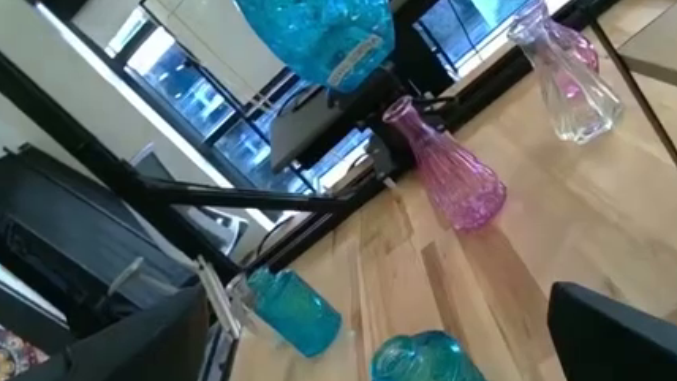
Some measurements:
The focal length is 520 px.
Pushed sideways the short way to the frame's border, which border does the ribbed pink vase hit, left or right? Answer: right
With col = int(2 * x / width), which index would the ribbed pink vase get, column 0 or column 1? Answer: column 1
